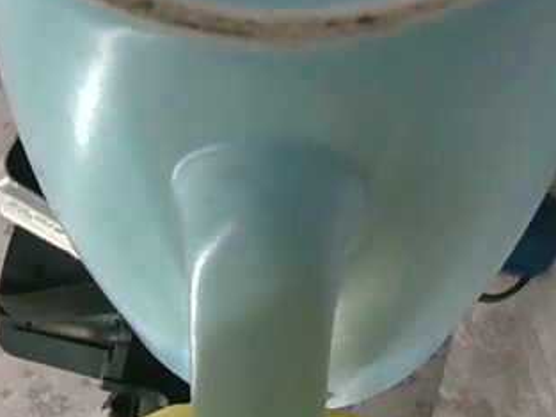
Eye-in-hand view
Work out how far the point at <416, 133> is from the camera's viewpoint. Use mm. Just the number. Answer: 64
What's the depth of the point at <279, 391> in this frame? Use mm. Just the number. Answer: 64
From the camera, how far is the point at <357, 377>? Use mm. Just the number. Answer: 96
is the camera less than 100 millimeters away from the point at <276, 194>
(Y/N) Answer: Y.
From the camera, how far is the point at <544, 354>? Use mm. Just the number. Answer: 614
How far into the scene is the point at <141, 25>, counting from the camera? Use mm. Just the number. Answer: 56
